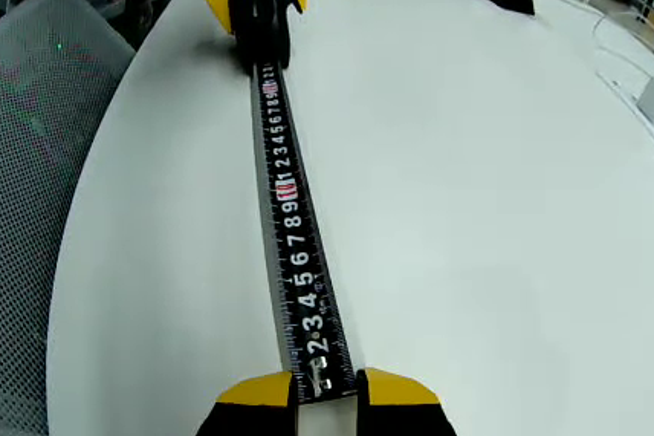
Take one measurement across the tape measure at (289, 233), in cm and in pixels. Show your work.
Real size ~ 2.6 cm
Opposite edges: (265, 240), (317, 227)
Size in the image = sqrt((317 - 265)**2 + (240 - 227)**2) = 54 px
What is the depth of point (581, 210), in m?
0.162
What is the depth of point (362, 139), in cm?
19.0
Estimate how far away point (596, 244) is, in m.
0.148
